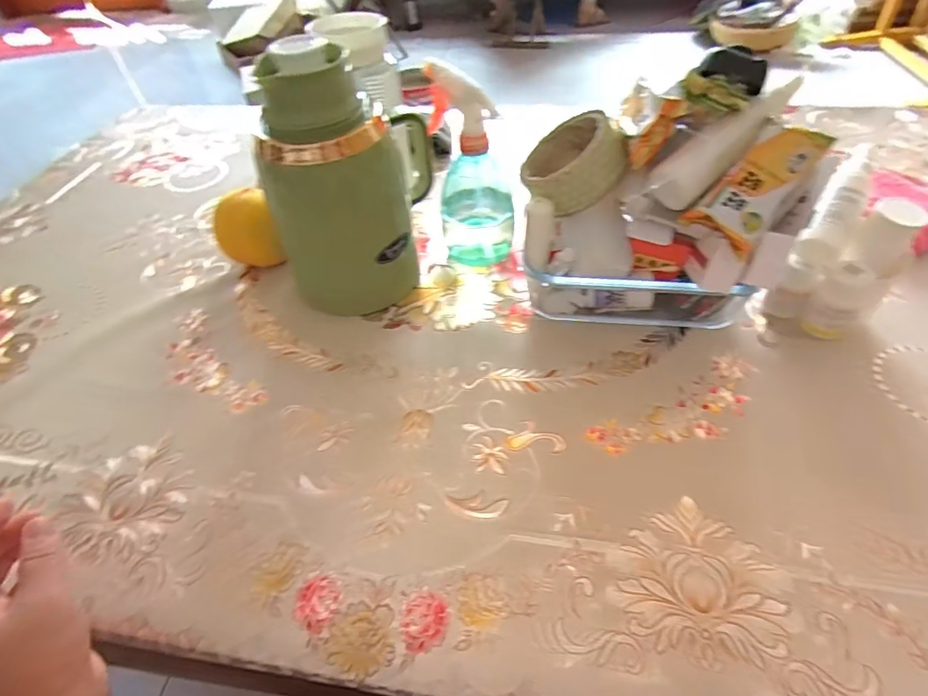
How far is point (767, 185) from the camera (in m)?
0.343
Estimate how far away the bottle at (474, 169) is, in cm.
49.3
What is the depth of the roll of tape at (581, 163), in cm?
43.9
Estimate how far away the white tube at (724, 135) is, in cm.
37.3
